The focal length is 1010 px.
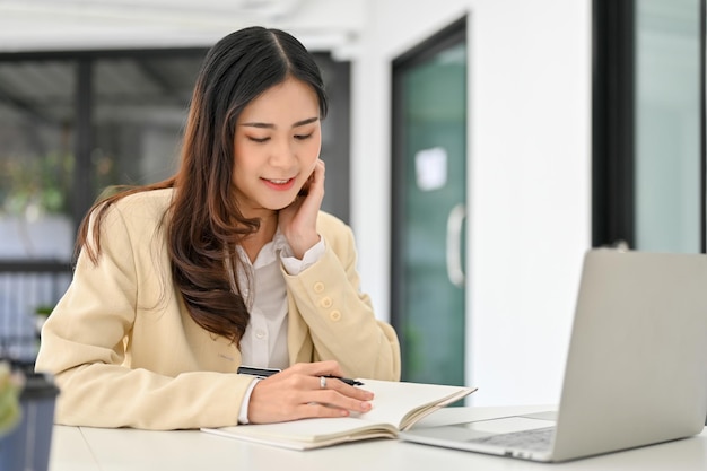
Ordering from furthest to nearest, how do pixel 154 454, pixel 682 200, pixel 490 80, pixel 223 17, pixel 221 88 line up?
pixel 223 17
pixel 490 80
pixel 682 200
pixel 221 88
pixel 154 454

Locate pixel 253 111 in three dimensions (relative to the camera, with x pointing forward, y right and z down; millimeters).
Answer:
(1663, -165, -205)

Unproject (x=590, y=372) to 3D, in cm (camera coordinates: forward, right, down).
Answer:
(112, 26, 15)

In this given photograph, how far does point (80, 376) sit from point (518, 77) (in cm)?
267

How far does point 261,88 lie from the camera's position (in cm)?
166

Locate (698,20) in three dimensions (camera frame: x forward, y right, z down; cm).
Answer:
(305, 104, -65)

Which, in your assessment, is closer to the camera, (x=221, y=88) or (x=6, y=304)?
(x=221, y=88)

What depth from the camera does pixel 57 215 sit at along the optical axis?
241 inches

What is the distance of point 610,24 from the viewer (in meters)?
3.42

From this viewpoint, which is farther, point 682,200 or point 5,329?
point 5,329

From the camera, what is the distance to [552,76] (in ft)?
11.6

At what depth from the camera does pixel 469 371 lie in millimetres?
4250

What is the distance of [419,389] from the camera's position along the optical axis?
4.92 ft

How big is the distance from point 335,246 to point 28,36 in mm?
4494

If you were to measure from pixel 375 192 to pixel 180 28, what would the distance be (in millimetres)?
1399

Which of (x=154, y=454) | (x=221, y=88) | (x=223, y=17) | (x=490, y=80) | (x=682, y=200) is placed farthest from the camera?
(x=223, y=17)

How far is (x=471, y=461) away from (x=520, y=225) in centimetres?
261

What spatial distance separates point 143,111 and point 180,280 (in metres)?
4.62

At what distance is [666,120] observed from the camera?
3209 mm

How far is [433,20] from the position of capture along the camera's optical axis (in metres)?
4.67

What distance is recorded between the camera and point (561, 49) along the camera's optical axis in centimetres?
349

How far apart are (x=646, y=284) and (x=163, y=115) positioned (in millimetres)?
5223

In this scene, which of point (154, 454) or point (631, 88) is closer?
point (154, 454)
